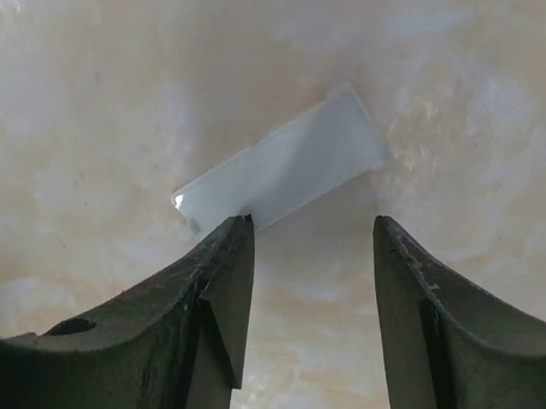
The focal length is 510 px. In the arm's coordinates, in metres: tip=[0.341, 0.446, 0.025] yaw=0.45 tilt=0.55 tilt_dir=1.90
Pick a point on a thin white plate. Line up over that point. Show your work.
Thin white plate: at (328, 146)
Going straight down, the gripper lands at: (309, 216)
Offset right in the picture ≈ 0.006 m
Offset up in the picture ≈ 0.023 m
Picture right, in the arm's axes = (cos(yaw), sin(yaw)) = (cos(0.45), sin(0.45)) = (0.900, 0.435)
Picture up, in the arm's axes = (-sin(yaw), cos(yaw)) = (-0.435, 0.900)
Move = offset right × picture right + offset up × picture up = 0.006 × (0.900, 0.435) + 0.023 × (-0.435, 0.900) = (-0.005, 0.023) m
New position = tip + move = (0.341, 0.446) + (-0.005, 0.023) = (0.336, 0.469) m
Distance to move = √((-0.005)² + 0.023²) = 0.024 m
Lined up before moving (within 0.02 m)? 0.024 ≥ 0.02, so no
